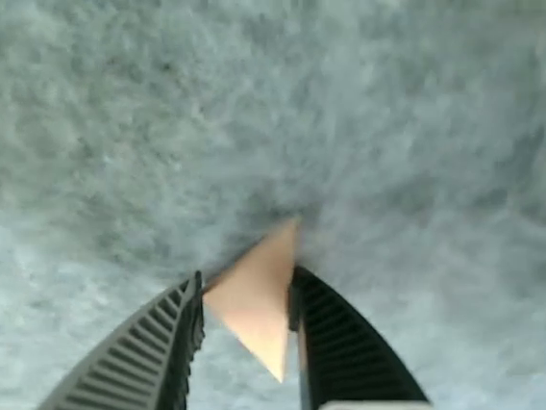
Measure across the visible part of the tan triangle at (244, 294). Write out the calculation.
Actual span ≈ 2.3 cm
Edges: (204, 291), (287, 299)
Apparent span = √((287 − 204)² + (299 − 291)²) = 83 px
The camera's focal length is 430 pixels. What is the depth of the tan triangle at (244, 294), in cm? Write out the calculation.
Depth = focal length × actual span / apparent span = 430 × 2.3 / 83 = 11.9 cm
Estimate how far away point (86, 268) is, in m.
0.116
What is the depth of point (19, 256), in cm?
11.3
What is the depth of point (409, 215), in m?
0.117
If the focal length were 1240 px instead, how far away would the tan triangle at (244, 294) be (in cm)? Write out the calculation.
Depth = focal length × actual span / apparent span = 1240 × 2.3 / 83 = 34.4 cm
